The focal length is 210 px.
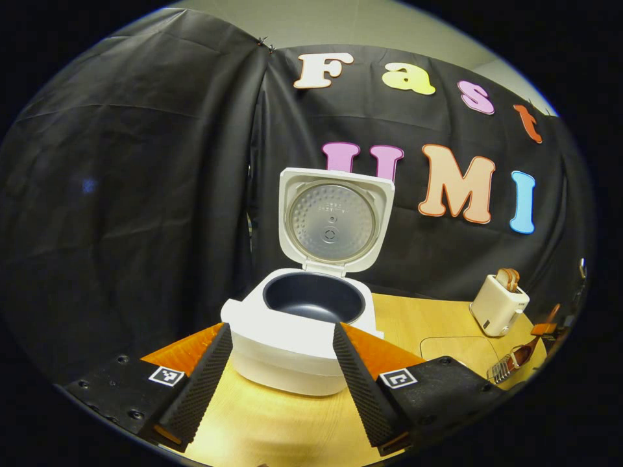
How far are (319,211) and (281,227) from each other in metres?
0.097

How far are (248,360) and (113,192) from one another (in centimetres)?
48.5

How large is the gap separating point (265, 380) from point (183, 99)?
775 millimetres

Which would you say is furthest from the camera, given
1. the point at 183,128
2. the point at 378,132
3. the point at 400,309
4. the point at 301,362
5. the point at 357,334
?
the point at 378,132

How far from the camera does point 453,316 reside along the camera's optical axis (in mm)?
523

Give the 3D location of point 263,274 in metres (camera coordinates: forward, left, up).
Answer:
(0.844, 0.202, -0.199)

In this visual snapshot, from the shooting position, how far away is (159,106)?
1.069ft

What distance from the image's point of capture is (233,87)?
0.556 metres

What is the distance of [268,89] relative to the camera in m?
0.676

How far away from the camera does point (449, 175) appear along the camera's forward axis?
1.969 feet

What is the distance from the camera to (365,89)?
62.7 centimetres

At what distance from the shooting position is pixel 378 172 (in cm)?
69.2

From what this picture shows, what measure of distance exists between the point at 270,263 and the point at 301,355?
2.176 feet

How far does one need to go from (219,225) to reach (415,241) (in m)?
0.719

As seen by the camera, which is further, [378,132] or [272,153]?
[272,153]

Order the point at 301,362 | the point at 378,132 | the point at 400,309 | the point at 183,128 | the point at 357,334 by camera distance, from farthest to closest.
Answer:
the point at 378,132, the point at 400,309, the point at 183,128, the point at 301,362, the point at 357,334

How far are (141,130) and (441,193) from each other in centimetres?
93.4

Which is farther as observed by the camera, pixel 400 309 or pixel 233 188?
pixel 233 188

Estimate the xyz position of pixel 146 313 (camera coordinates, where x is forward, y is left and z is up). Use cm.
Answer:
(41.5, 46.6, -26.5)

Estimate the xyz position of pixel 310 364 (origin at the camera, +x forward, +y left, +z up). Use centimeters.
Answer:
(19.0, -0.4, -16.7)

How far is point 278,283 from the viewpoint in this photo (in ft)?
1.377

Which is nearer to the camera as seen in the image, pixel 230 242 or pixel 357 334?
pixel 357 334

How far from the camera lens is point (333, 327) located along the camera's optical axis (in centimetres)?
23.1
